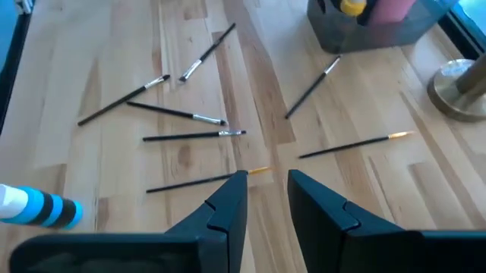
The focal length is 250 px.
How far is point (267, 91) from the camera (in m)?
0.375
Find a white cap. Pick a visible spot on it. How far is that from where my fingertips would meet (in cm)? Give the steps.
Where the fingertips would meet: at (271, 178), depth ≈ 10.9 cm
White cap: at (14, 197), depth ≈ 21.4 cm
Forward = object depth - fingertip depth = 21.4 - 10.9 = 10.5 cm
Right of the fingertips ≈ -21.6 cm
Down from the fingertips ≈ 3.5 cm
Total distance = √(forward² + right² + down²) = √(10.5² + (-21.6)² + 3.5²) = 24.3 cm
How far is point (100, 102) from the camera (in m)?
0.363
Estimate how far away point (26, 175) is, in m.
0.314
